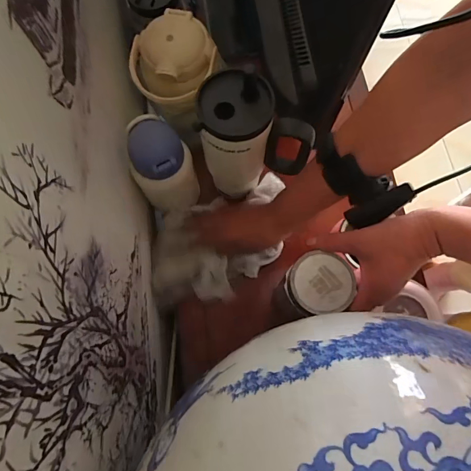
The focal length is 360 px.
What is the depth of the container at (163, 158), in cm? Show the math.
Endpoints: (148, 114), (173, 212)
Real size ~ 13.6 cm
Apparent size = sqrt((173 - 148)**2 + (212 - 114)**2) = 101 px
Depth = focal length * real size / apparent size = 360 * 13.6 / 101 = 48.5 cm
